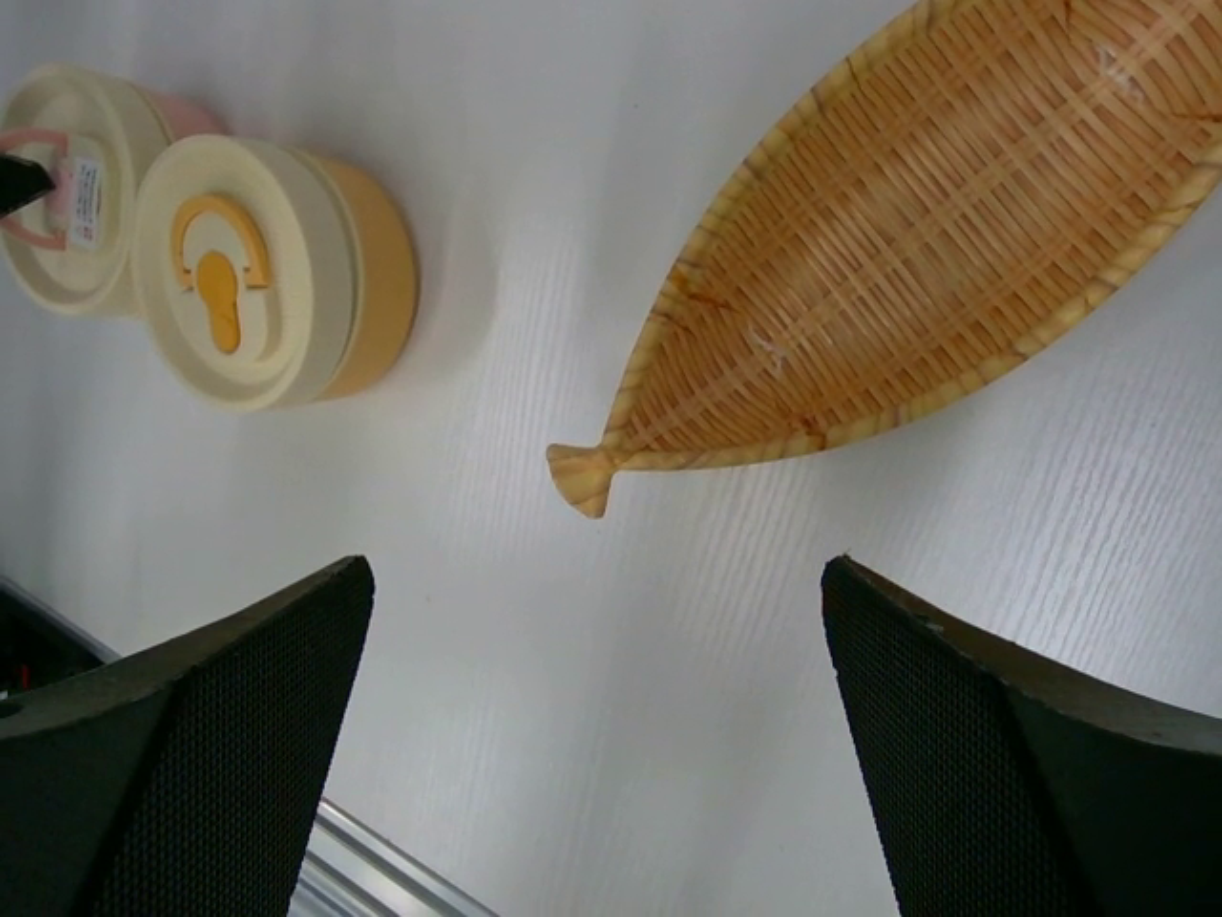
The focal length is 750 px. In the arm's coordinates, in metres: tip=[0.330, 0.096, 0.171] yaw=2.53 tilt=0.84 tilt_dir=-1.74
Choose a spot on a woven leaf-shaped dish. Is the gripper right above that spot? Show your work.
Woven leaf-shaped dish: pixel (999, 157)
Where the gripper would land: (772, 466)
Offset right in the picture ≈ 0.072 m
Offset up in the picture ≈ 0.106 m
Picture right, in the arm's axes = (cos(yaw), sin(yaw)) = (cos(2.53), sin(2.53)) = (-0.819, 0.574)
Picture up, in the arm's axes = (-sin(yaw), cos(yaw)) = (-0.574, -0.819)
Move = offset right * picture right + offset up * picture up = 0.072 * (-0.819, 0.574) + 0.106 * (-0.574, -0.819) = (-0.120, -0.045) m
Target = tip + move = (0.330, 0.096) + (-0.120, -0.045) = (0.210, 0.051) m
Distance to move = sqrt((-0.120)^2 + (-0.045)^2) = 0.128 m
Lined up (within 0.02 m)? 0.128 >= 0.02, so no
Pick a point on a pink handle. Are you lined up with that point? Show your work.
Pink handle: pixel (41, 132)
Where the gripper would land: (772, 466)
Offset right in the picture ≈ -0.344 m
Offset up in the picture ≈ 0.147 m
Picture right, in the arm's axes = (cos(yaw), sin(yaw)) = (cos(2.53), sin(2.53)) = (-0.819, 0.574)
Picture up, in the arm's axes = (-sin(yaw), cos(yaw)) = (-0.574, -0.819)
Move = offset right * picture right + offset up * picture up = -0.344 * (-0.819, 0.574) + 0.147 * (-0.574, -0.819) = (0.197, -0.318) m
Target = tip + move = (0.330, 0.096) + (0.197, -0.318) = (0.527, -0.222) m
Distance to move = sqrt(0.197^2 + (-0.318)^2) = 0.374 m
Lined up (within 0.02 m)? 0.374 >= 0.02, so no
